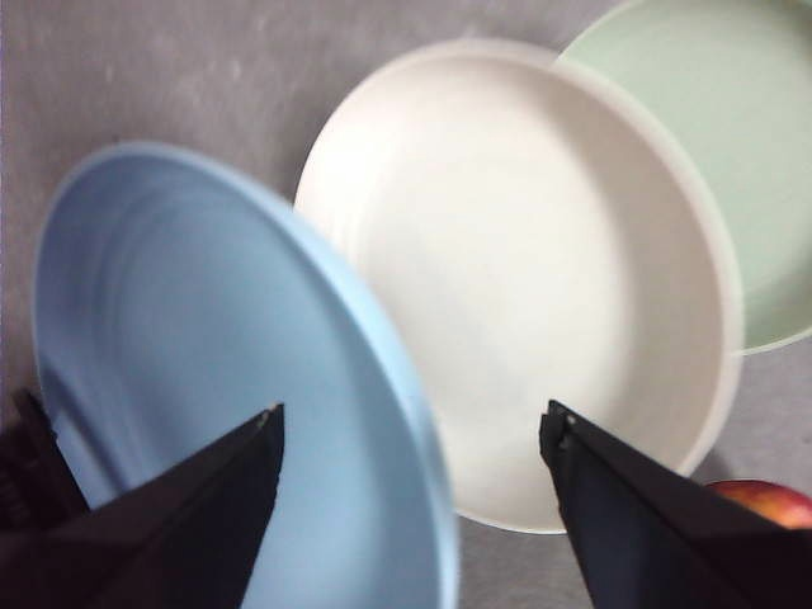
If the blue plate near column 193, row 307 were pushed sideways toward the image's nearest edge, would it go left or right?
Left.

To tap the apple near column 777, row 501 on the edge nearest to the gripper, which edge should the gripper aim for, right or left as seen by the camera?
Left.

Would pulling the blue plate near column 193, row 307 to the left bring it closer to the centre of the photo?
No.

